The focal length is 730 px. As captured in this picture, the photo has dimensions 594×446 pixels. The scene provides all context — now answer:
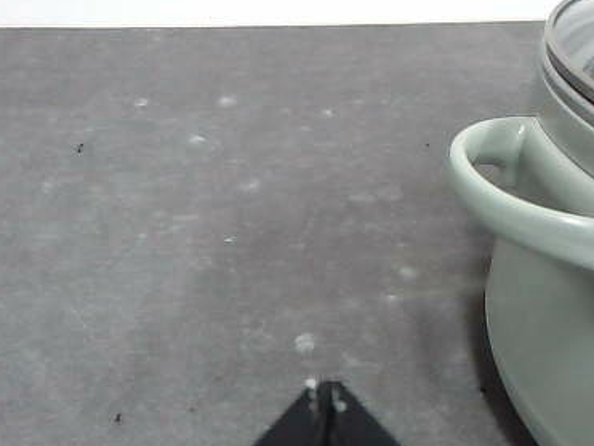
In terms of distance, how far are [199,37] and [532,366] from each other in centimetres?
56.2

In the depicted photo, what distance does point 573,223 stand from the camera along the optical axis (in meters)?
0.17

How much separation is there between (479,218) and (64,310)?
0.741 feet

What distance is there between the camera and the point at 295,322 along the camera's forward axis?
0.33m

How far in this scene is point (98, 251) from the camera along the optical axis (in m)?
0.39

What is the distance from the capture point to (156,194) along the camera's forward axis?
1.458ft

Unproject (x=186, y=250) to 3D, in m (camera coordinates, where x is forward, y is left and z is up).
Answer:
(0.389, 0.059, -0.015)

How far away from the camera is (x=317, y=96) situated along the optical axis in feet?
1.90

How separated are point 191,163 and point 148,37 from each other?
0.951 ft

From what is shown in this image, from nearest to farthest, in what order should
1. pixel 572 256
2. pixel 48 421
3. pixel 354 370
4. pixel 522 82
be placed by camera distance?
1. pixel 572 256
2. pixel 48 421
3. pixel 354 370
4. pixel 522 82

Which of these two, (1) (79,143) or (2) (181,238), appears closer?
(2) (181,238)

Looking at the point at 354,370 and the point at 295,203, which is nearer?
the point at 354,370

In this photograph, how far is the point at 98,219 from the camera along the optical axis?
41.9 centimetres

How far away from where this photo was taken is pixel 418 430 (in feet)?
0.90

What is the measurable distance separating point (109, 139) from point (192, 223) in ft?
0.45

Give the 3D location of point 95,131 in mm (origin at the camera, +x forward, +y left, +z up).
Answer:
(526, 143, 64)

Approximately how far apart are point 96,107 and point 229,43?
18.2cm

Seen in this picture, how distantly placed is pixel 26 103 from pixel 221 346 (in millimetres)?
345

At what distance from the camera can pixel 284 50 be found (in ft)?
2.23

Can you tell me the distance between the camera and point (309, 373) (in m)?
0.30

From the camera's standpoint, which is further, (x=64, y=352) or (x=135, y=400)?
(x=64, y=352)

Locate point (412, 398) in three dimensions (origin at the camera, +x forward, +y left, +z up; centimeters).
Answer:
(29.0, -4.7, -7.1)

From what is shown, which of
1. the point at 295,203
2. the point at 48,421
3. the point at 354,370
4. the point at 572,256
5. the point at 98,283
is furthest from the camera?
the point at 295,203
